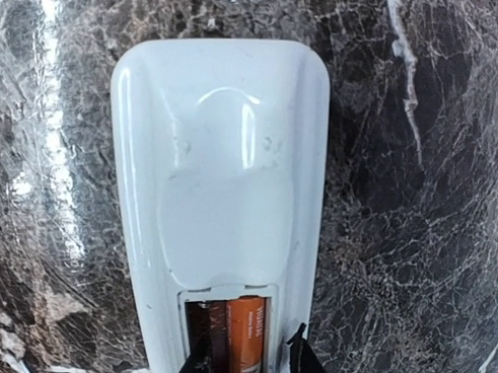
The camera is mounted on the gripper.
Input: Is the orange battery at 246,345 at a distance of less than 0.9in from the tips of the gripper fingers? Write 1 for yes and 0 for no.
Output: 1
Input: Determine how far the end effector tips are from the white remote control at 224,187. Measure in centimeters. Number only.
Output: 5.5
